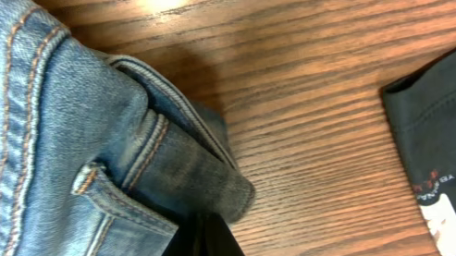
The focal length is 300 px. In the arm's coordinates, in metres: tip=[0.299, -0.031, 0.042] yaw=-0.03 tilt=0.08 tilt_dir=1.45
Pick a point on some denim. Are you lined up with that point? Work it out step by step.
Denim: pixel (40, 98)
Spot straight below the gripper: (202, 206)
Error right in the picture ≈ -0.048 m
Error up in the picture ≈ 0.040 m
Picture right, in the arm's axes = (cos(yaw), sin(yaw)) = (cos(-0.03), sin(-0.03)) = (1.000, -0.030)
Picture up, in the arm's axes = (-sin(yaw), cos(yaw)) = (0.030, 1.000)
Move = error right × picture right + error up × picture up = -0.048 × (1.000, -0.030) + 0.040 × (0.030, 1.000) = (-0.047, 0.041) m
Target = tip + move = (0.299, -0.031) + (-0.047, 0.041) = (0.252, 0.010) m
Distance to move = √((-0.047)² + 0.041²) = 0.062 m
Lined up (within 0.02 m)? 0.062 ≥ 0.02, so no
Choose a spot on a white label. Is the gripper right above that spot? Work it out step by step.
White label: pixel (447, 230)
Spot straight below the gripper: (202, 206)
Error right in the picture ≈ 0.124 m
Error up in the picture ≈ -0.039 m
Picture right, in the arm's axes = (cos(yaw), sin(yaw)) = (cos(-0.03), sin(-0.03)) = (1.000, -0.030)
Picture up, in the arm's axes = (-sin(yaw), cos(yaw)) = (0.030, 1.000)
Move = error right × picture right + error up × picture up = 0.124 × (1.000, -0.030) + (-0.039) × (0.030, 1.000) = (0.123, -0.043) m
Target = tip + move = (0.299, -0.031) + (0.123, -0.043) = (0.422, -0.074) m
Distance to move = √(0.123² + (-0.043)²) = 0.130 m
Lined up (within 0.02 m)? 0.130 ≥ 0.02, so no
